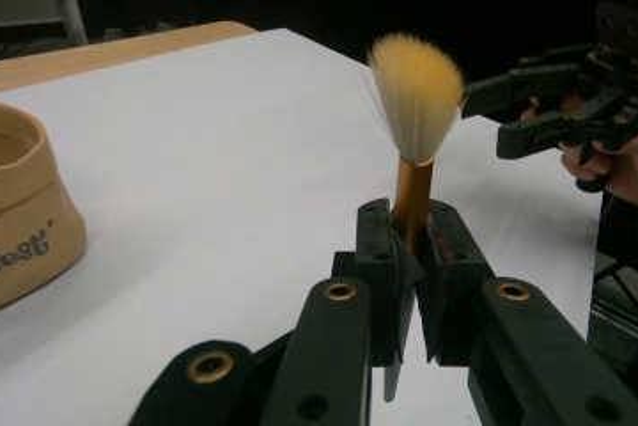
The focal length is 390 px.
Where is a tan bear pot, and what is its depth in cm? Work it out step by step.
Location: (38, 229)
Opposite edges: (37, 121), (37, 288)
Span in the image = 288 − 121 = 167 px
Actual span ≈ 8.7 cm
Distance from the camera = focal length × actual span ÷ span in the image = 390 × 8.7 ÷ 167 = 20.3 cm
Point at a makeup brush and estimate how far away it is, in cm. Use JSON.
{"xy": [415, 71], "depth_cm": 7.9}
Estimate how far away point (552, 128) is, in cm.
23.3
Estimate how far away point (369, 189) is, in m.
0.339
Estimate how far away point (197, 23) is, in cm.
132.2
